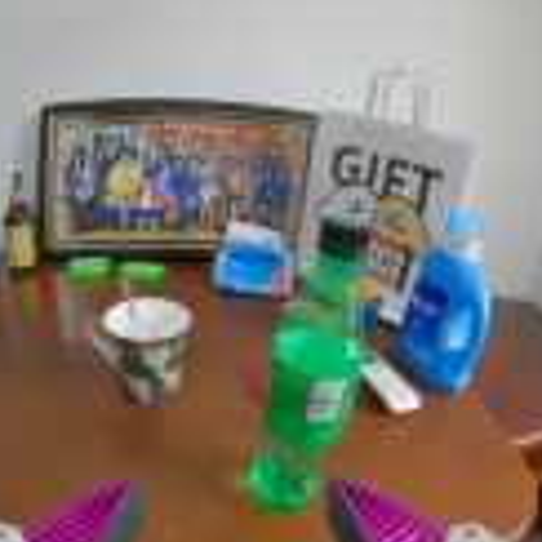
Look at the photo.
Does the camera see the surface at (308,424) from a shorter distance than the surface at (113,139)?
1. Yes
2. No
1
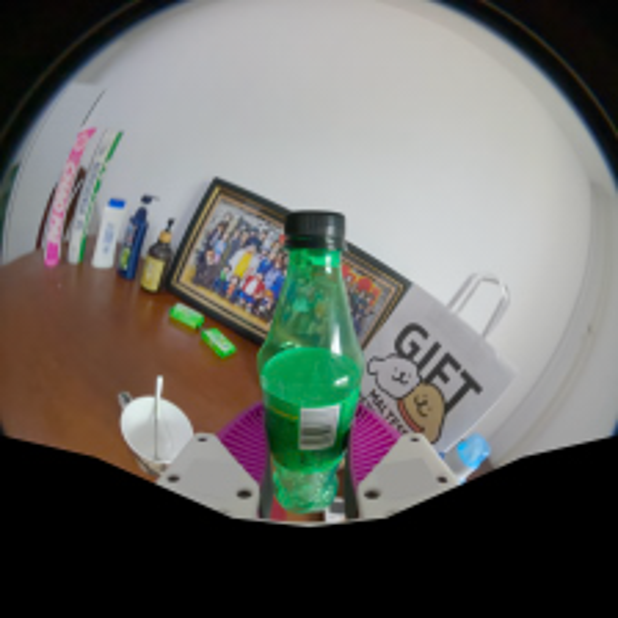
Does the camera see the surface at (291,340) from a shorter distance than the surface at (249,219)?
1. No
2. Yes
2
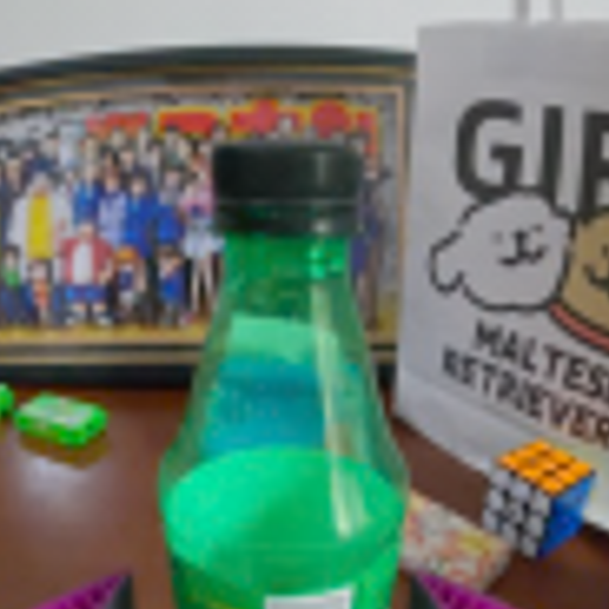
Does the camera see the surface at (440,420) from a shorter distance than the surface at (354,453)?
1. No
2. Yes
1
